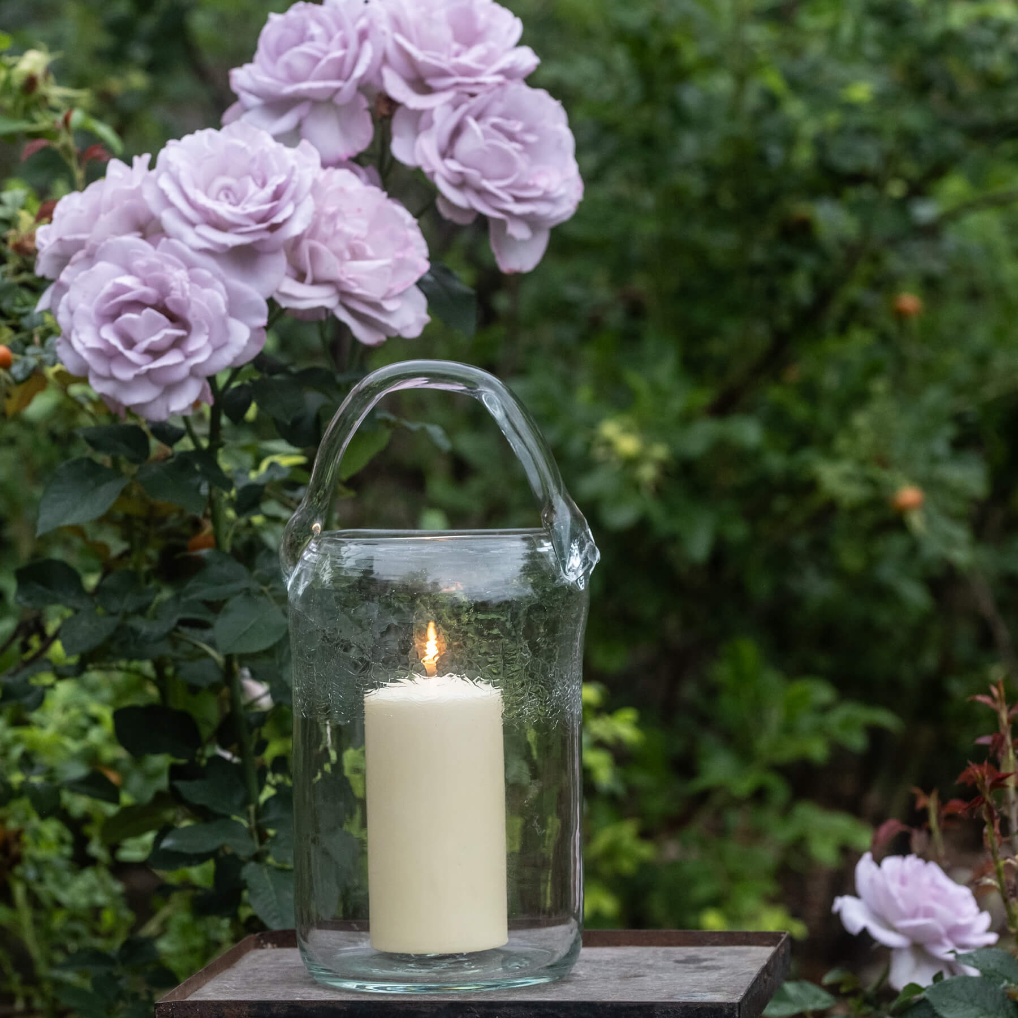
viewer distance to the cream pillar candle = 997 mm.
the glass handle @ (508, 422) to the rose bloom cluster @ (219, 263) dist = 201 mm.
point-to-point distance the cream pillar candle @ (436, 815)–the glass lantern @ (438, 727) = 46 mm.
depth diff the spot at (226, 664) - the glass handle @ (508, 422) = 197 mm.
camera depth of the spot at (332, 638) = 1044 mm.
